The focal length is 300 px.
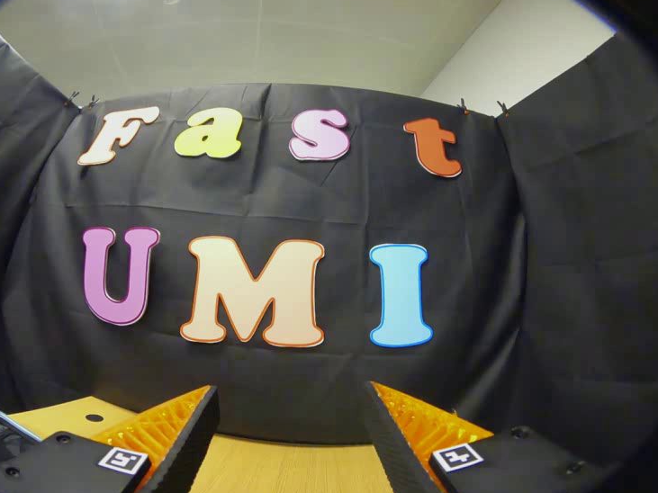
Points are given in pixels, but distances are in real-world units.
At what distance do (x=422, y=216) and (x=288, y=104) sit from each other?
611mm

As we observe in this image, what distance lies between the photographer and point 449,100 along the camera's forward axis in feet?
5.674

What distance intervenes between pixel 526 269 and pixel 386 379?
2.123ft

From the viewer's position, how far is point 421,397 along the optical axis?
25.96 inches

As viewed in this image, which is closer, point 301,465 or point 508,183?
point 301,465

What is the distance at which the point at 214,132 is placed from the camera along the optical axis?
79.8 centimetres

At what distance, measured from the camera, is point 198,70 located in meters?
1.758

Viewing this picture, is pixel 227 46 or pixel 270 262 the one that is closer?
pixel 270 262

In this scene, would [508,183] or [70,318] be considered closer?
[70,318]

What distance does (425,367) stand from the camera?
0.680m

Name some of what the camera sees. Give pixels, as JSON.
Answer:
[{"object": "panelled ceiling", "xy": [274, 27]}]

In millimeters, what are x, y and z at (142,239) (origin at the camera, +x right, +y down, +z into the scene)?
(-478, -26, 634)

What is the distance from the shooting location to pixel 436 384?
26.71 inches

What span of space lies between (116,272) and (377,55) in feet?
7.673

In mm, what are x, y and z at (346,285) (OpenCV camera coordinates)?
(44, 110, 714)

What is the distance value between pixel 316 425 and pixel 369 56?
99.48 inches

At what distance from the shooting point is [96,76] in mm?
1468

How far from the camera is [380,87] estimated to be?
2164 millimetres
